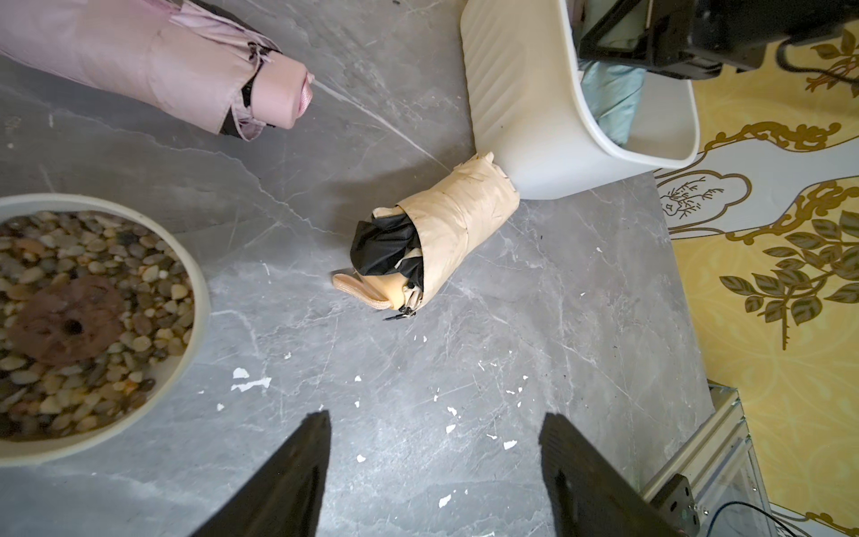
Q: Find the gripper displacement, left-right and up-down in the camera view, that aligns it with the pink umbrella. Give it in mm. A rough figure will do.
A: Left by 143 millimeters, up by 107 millimeters
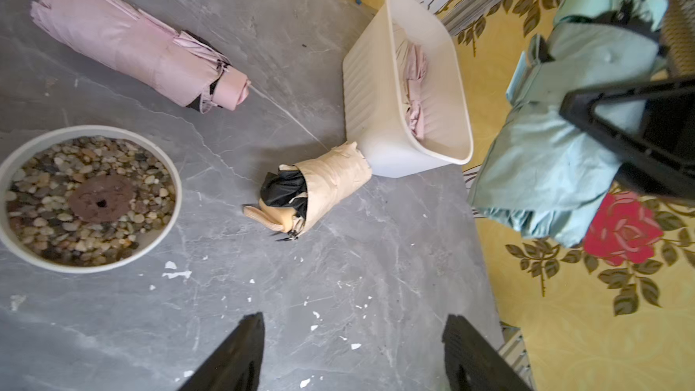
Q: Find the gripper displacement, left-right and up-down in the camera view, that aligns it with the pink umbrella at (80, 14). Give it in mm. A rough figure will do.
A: Left by 230 millimeters, up by 106 millimeters
